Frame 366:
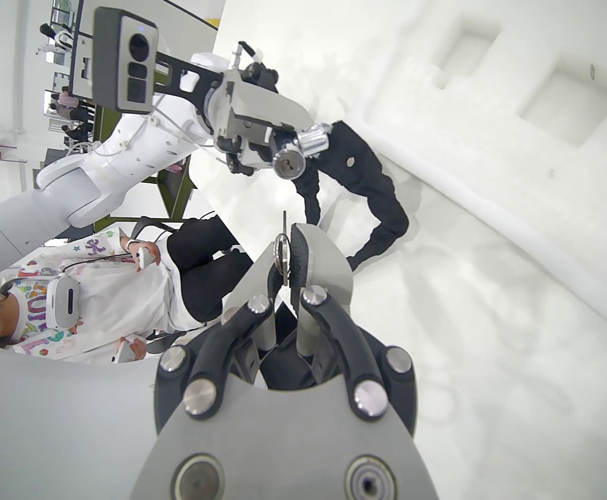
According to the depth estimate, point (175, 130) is 29.3 centimeters from the camera.
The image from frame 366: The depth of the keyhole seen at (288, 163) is 14.6 centimeters.
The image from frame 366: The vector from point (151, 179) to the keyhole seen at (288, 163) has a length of 143.3 centimeters.
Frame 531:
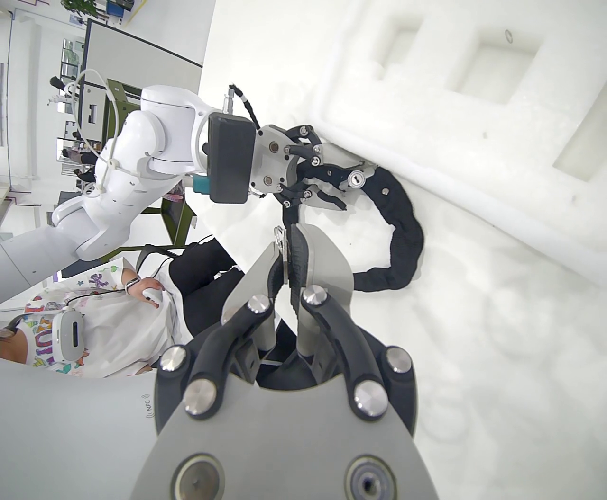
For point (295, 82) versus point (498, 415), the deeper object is point (295, 82).
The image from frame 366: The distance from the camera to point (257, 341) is 8.3 centimeters.
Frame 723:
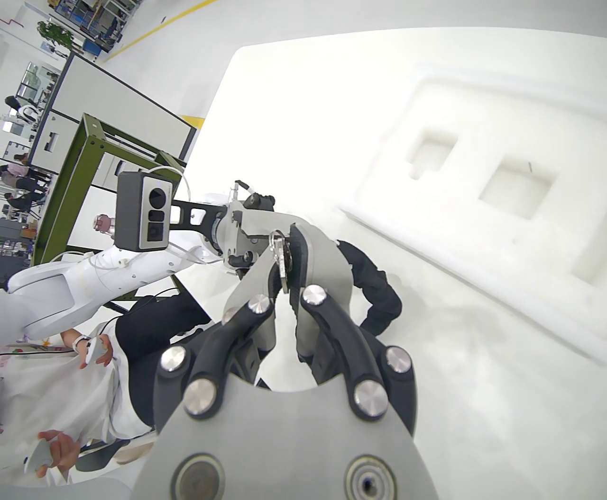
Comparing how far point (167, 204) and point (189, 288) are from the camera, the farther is point (189, 288).
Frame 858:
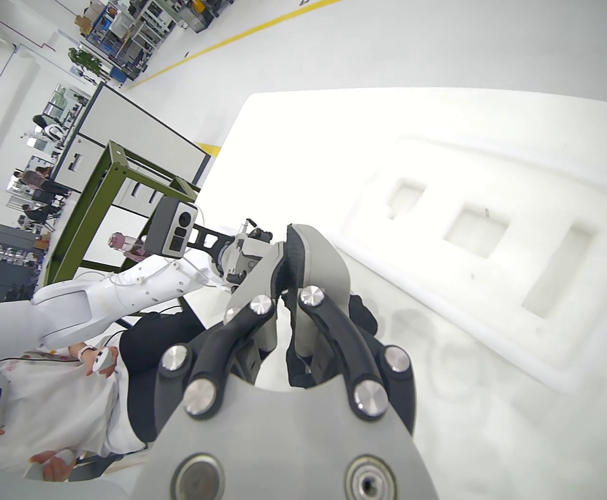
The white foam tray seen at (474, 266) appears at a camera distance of 24.1 centimeters.
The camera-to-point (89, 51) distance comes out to 446.4 centimeters.
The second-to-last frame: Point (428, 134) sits 26.0 centimeters from the camera.
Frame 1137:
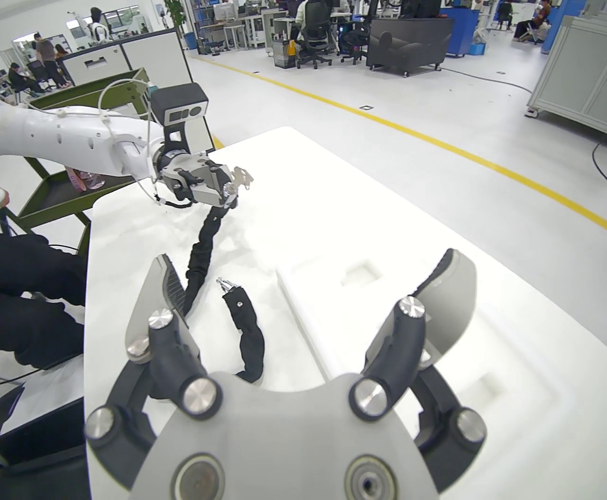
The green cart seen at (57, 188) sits 95.3 centimeters from the camera.
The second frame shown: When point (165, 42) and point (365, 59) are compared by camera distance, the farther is point (165, 42).
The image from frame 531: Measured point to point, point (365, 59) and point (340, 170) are 11.8 centimeters apart.
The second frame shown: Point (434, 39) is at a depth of 18.3 centimeters.
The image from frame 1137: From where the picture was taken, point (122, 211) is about 53.2 centimeters away.
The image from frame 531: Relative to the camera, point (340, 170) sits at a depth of 25.0 centimeters.
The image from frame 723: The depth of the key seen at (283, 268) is 11.3 centimeters.
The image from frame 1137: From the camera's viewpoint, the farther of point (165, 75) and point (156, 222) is point (165, 75).
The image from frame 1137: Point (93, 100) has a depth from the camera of 66.8 centimeters.
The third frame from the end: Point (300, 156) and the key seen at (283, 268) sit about 33.5 centimeters from each other.
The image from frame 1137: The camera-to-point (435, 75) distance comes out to 294.8 centimeters.
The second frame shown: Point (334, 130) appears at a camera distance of 25.6 centimeters.
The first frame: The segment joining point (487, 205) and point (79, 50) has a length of 210.1 centimeters.
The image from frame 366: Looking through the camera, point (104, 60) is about 14.6 centimeters away.
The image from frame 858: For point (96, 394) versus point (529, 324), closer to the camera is point (529, 324).
